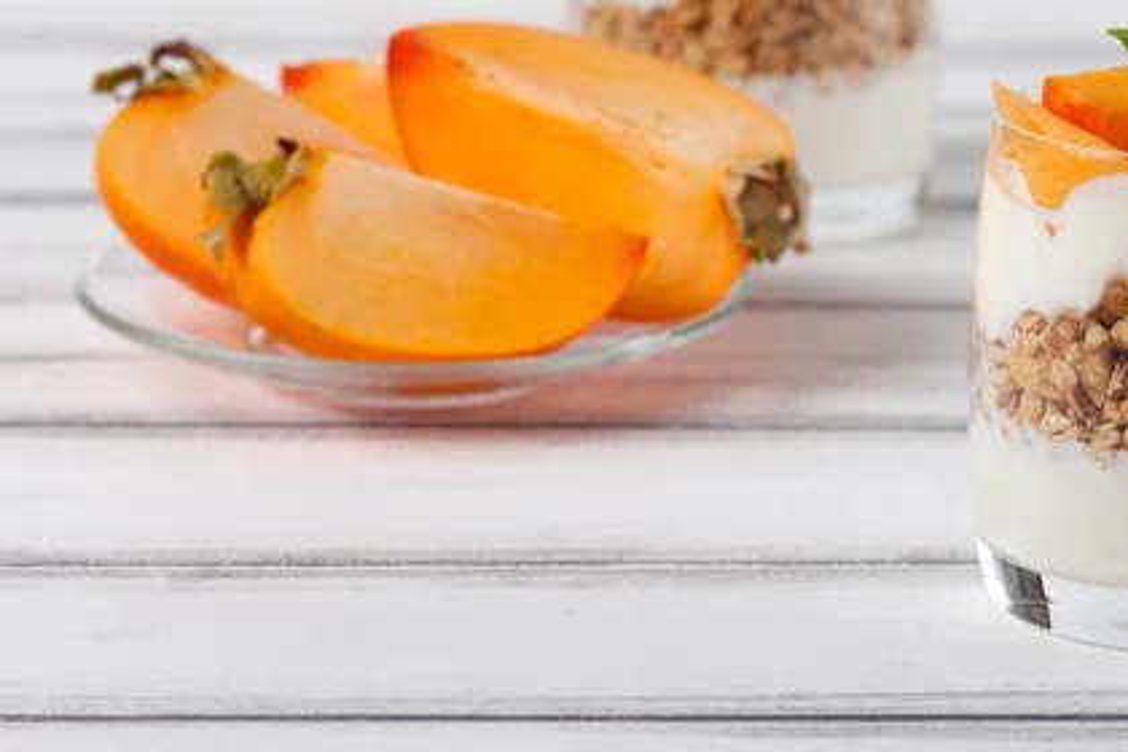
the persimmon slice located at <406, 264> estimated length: 0.080 m
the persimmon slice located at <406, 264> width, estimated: 0.036 m
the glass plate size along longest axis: 0.131 m
